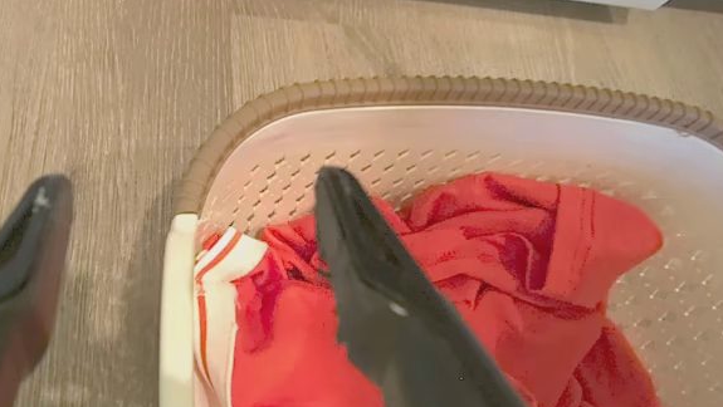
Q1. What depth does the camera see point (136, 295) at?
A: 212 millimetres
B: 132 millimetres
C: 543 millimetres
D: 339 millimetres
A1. D

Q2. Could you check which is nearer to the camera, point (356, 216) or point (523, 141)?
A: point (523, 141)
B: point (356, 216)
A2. B

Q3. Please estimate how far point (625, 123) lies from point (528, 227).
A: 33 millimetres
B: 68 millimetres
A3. B

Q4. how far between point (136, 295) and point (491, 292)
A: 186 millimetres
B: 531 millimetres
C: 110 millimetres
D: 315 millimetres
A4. A

